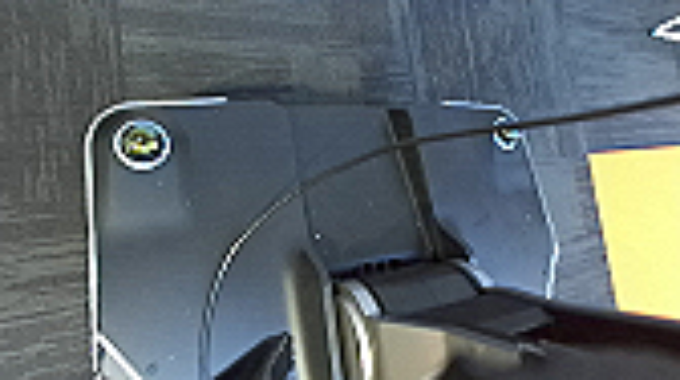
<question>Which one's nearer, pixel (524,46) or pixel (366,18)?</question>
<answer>Pixel (366,18)</answer>
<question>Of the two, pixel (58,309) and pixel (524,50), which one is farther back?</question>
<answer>Pixel (524,50)</answer>
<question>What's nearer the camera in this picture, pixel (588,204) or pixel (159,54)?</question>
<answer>Pixel (159,54)</answer>
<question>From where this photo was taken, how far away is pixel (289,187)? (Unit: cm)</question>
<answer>45.2cm</answer>
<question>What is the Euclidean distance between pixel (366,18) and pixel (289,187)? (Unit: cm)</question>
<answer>59.9cm</answer>
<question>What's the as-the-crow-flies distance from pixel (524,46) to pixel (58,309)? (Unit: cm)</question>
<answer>126.2cm</answer>
